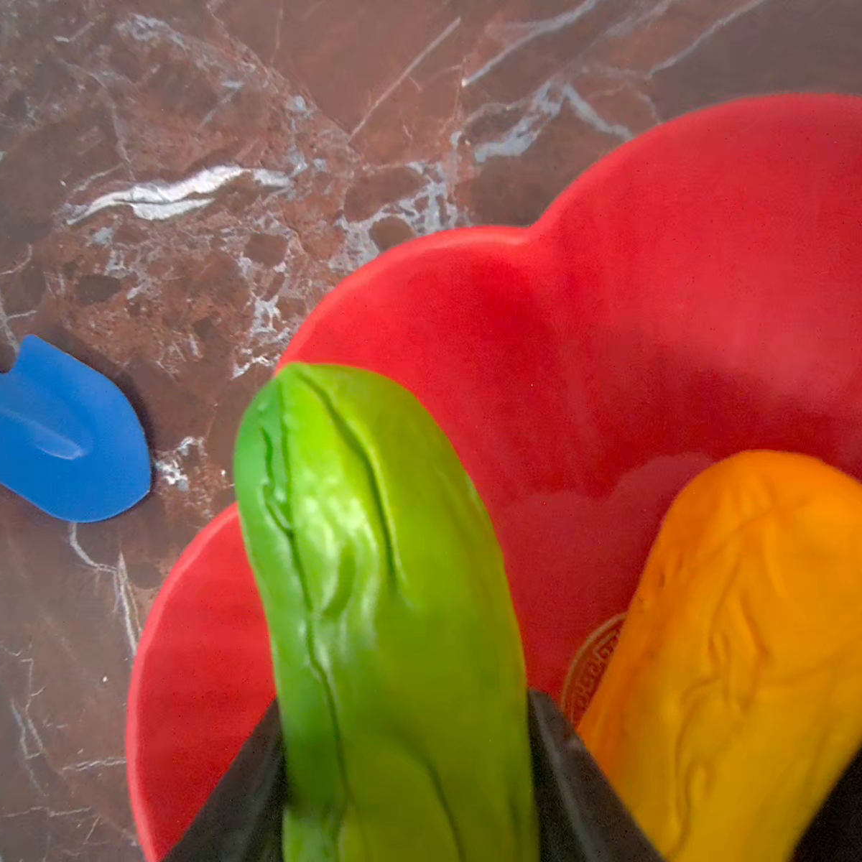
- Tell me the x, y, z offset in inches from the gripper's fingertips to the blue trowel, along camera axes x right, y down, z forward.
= [-5.6, -1.8, 4.3]
